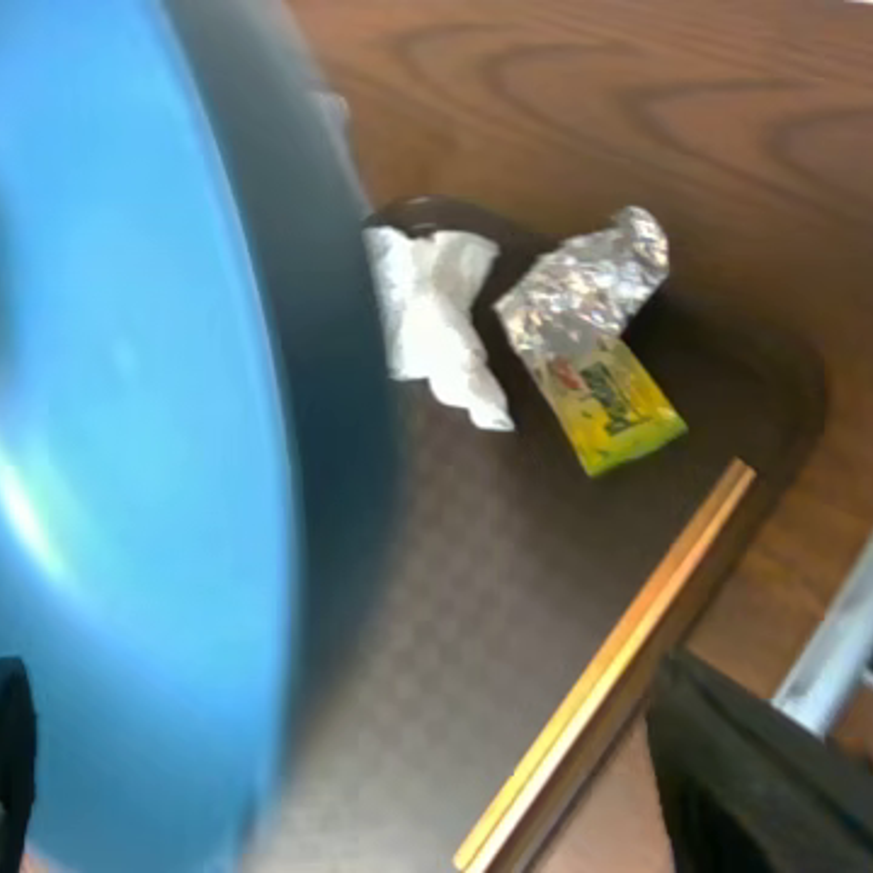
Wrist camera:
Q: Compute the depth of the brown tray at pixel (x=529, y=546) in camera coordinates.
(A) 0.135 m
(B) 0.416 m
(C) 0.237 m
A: B
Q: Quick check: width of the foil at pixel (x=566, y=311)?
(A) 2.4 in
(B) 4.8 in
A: A
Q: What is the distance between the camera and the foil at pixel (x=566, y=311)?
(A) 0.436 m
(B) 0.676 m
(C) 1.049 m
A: A
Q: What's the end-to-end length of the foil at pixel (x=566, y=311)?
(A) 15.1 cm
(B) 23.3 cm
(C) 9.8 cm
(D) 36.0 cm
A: C
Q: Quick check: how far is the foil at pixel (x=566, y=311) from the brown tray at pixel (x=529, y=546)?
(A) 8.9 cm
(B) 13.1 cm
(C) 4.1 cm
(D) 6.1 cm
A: B
